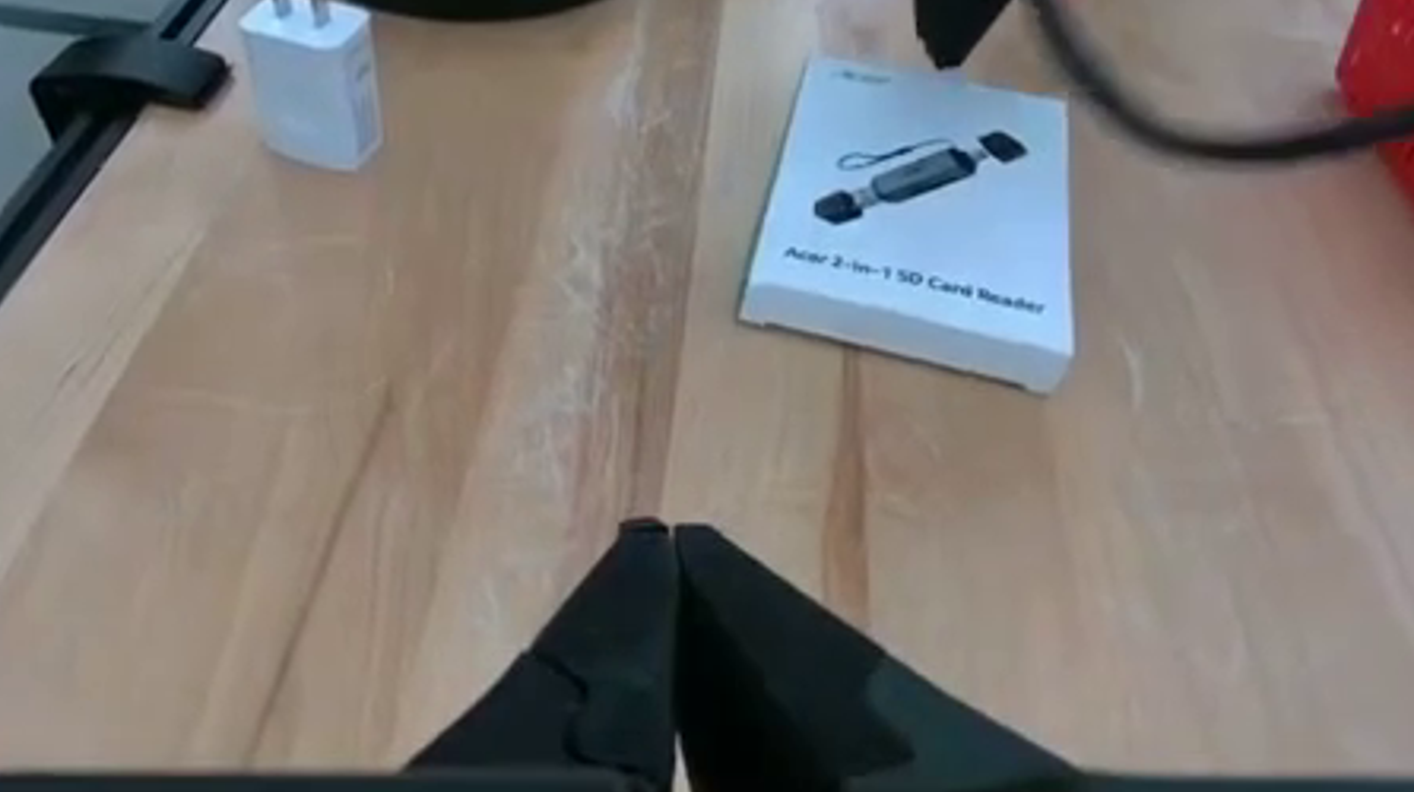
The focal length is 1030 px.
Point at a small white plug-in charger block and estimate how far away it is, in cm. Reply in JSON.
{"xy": [315, 74], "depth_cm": 29.2}
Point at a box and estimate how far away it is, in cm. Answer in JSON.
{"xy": [914, 226], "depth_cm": 28.3}
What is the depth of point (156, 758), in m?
0.195
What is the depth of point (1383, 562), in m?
0.234
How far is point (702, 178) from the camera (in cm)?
31.9
